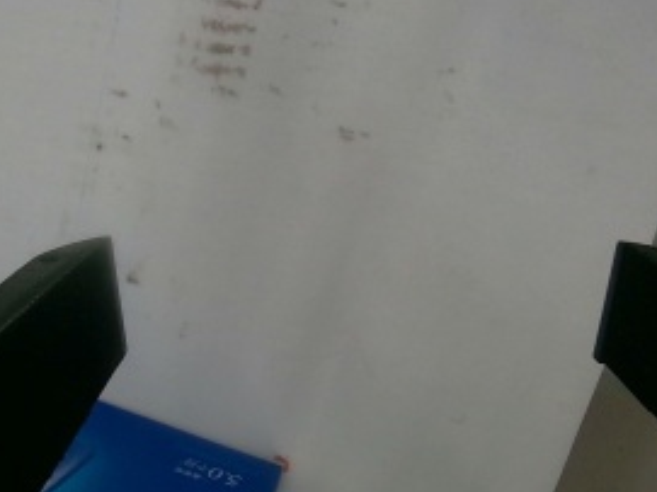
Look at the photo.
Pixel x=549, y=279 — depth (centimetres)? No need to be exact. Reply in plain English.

Estimated at 27 cm.

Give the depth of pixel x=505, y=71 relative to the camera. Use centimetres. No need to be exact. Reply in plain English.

Pixel x=505, y=71 sits about 26 cm away.

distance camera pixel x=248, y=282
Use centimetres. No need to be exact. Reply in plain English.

It's 29 cm away.

